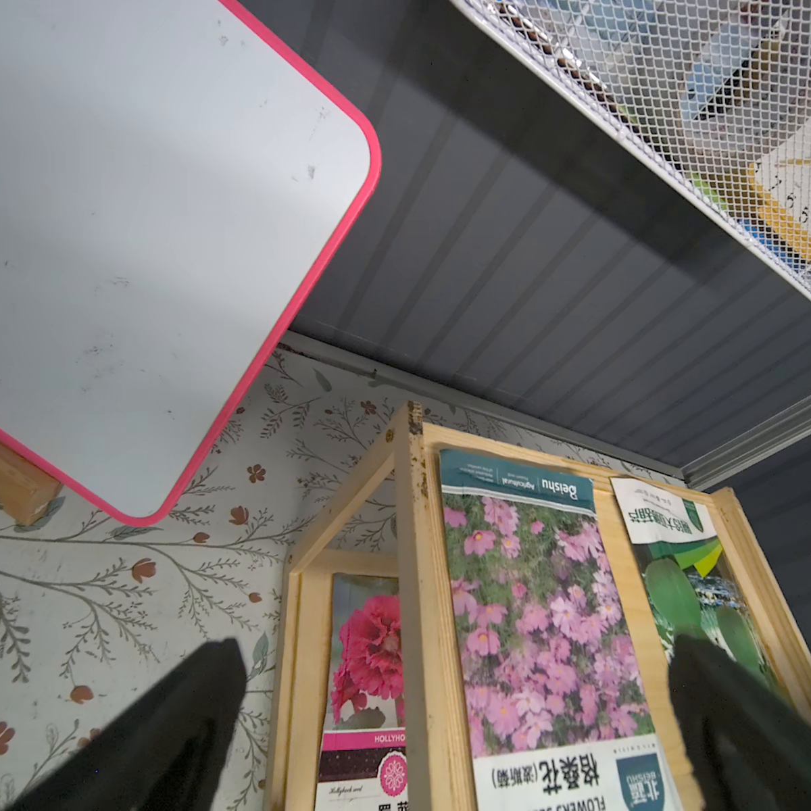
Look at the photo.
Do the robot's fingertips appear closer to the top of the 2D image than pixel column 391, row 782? yes
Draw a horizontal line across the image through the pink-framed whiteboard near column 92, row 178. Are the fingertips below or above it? below
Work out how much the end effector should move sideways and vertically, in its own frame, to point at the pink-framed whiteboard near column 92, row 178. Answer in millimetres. 193 mm to the left / 79 mm up
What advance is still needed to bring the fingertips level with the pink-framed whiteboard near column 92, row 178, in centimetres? 20.9 cm
